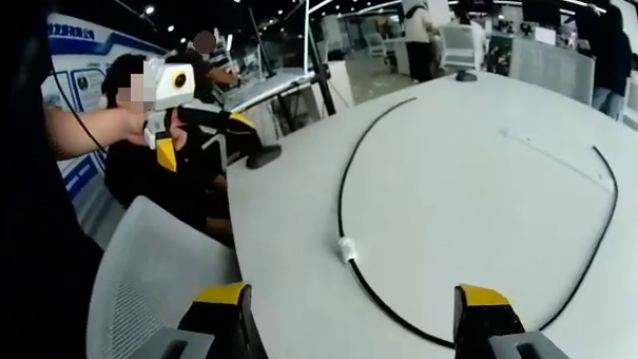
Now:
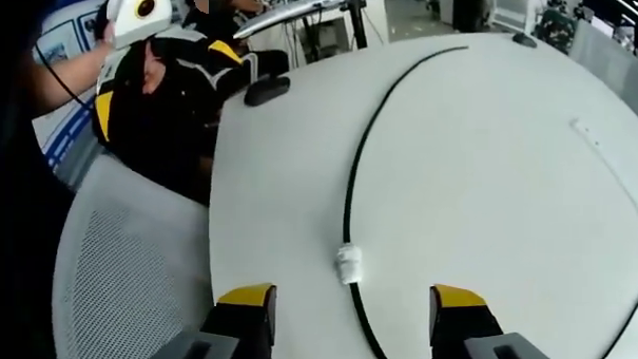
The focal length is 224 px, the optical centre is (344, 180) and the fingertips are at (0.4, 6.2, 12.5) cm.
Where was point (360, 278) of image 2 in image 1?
[355, 256]
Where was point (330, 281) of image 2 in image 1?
[334, 264]
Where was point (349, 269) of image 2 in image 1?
[346, 250]
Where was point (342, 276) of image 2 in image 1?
[342, 255]
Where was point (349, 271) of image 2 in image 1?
[346, 251]
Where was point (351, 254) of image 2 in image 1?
[346, 242]
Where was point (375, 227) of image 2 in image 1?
[364, 228]
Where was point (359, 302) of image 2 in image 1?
[356, 270]
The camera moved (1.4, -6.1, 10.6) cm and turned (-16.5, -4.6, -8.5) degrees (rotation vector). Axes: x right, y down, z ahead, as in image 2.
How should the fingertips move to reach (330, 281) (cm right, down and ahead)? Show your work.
Same point in image 1: (334, 264)
Lens distortion: small
Corrected for the turn = (334, 264) rotated by (16.5, 4.6, 8.5) degrees = (345, 195)
Shift in y = 195 − 281 = -86 px
Pixels from centre = 195 − 180 = 15 px
Depth = (focal length × move down − pixels from centre × move ahead) ÷ shift = (224 × (-6.1) − 15 × 10.6) ÷ (-86) = (-1366.4 − 159) ÷ (-86) = -1525.4 ÷ (-86) = 17.7 cm
Right of the camera ≈ -1.2 cm
Down from the camera ≈ 8.6 cm
Offset = (right, down, depth) − fingertips = (-1.2, 8.6, 17.7) − (0.4, 6.2, 12.5) = (-1.6, 2.4, 5.2) cm
Would closing now pinch that exact spot? no
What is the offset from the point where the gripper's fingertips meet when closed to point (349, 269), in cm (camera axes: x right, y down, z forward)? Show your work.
Same point in image 1: (346, 250)
Lens distortion: small
Corrected for the turn = (346, 250) rotated by (16.5, 4.6, 8.5) degrees = (358, 184)
Shift in y = 184 − 269 = -85 px
Pixels from centre = 184 − 180 = 4 px
Depth = (focal length × move down − pixels from centre × move ahead) ÷ shift = (224 × (-6.1) − 4 × 10.6) ÷ (-85) = (-1366.4 − 42.4) ÷ (-85) = -1408.8 ÷ (-85) = 16.6 cm
Right of the camera ≈ 0.4 cm
Down from the camera ≈ 7.0 cm
Offset = (right, down, depth) − fingertips = (0.4, 7.0, 16.6) − (0.4, 6.2, 12.5) = (0.0, 0.8, 4.1) cm
Would closing now pinch that exact spot? no
